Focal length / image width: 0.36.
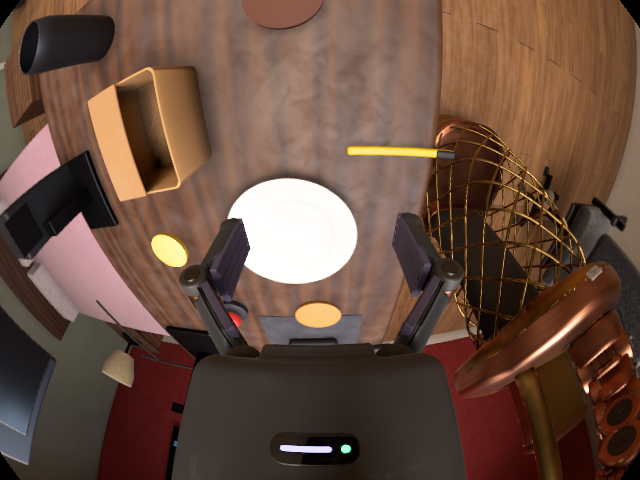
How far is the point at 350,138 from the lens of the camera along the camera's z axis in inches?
10.36

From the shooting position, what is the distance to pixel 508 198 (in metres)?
1.109

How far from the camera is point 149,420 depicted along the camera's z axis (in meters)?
1.390

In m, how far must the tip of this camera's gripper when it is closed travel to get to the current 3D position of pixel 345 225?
0.198

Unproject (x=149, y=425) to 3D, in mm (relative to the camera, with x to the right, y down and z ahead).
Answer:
(-1742, 1895, 1346)

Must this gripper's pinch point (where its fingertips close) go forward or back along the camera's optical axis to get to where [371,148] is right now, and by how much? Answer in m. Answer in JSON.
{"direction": "forward", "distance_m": 0.127}

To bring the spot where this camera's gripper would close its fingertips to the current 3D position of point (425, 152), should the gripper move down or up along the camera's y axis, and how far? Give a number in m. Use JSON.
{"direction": "up", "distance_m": 0.109}

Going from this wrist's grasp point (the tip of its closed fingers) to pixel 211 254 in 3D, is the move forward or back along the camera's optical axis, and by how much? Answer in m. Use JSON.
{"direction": "back", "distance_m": 0.031}

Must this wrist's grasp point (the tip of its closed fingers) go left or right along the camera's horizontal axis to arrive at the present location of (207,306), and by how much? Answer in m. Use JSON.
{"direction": "left", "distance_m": 0.045}

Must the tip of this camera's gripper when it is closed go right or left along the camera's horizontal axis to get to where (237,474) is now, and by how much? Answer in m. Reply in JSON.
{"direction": "left", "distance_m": 0.017}

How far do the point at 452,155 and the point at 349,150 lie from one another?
0.141m

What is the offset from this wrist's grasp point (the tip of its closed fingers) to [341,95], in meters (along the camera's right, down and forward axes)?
(0.025, -0.162, 0.093)

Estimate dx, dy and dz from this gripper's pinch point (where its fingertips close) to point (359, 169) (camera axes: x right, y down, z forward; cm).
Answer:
(5.1, -8.8, 15.3)

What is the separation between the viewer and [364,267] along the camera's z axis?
40.3 centimetres

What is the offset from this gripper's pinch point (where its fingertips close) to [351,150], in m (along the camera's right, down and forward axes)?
(0.038, -0.105, 0.129)

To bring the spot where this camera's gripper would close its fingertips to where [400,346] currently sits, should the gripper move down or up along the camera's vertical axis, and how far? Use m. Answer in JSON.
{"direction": "down", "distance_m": 0.038}

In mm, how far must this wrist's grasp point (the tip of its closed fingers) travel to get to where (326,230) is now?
209

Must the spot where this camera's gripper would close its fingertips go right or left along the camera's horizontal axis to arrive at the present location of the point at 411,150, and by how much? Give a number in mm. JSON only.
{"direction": "right", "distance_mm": 116}
